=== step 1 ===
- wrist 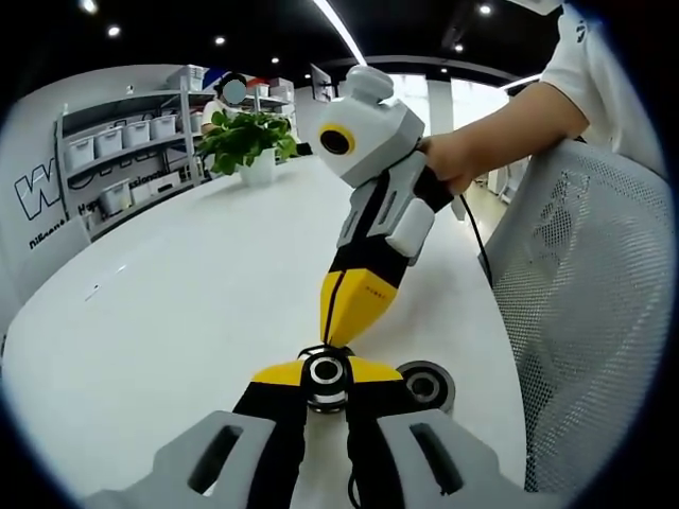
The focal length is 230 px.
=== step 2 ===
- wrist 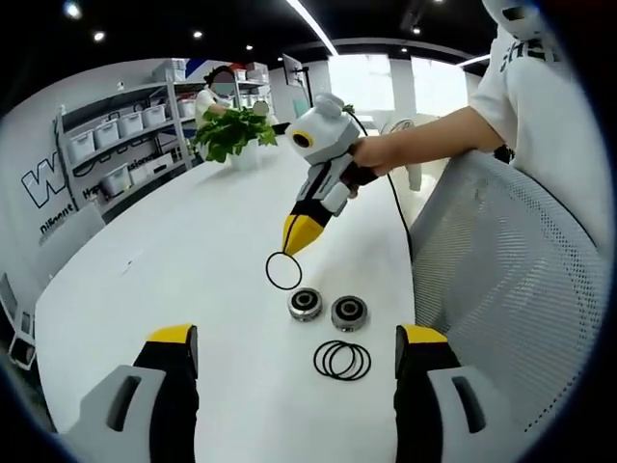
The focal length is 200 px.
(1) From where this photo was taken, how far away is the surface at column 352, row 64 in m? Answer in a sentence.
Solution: Its depth is about 3.975 meters.
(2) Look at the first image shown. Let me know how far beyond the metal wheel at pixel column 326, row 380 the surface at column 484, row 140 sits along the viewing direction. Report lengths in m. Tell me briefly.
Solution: Roughly 0.042 meters.
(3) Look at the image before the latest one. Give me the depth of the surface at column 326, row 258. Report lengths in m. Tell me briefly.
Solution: 0.271 meters.
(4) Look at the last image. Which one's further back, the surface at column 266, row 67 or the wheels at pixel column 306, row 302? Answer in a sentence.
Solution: The surface at column 266, row 67 is further away.
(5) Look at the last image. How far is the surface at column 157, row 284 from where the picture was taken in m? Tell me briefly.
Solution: Somewhere near 0.308 meters.
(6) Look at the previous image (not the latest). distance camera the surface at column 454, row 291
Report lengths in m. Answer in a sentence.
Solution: That's 0.198 meters.
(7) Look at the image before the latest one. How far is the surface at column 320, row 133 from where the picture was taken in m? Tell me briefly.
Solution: Maybe 0.145 meters.
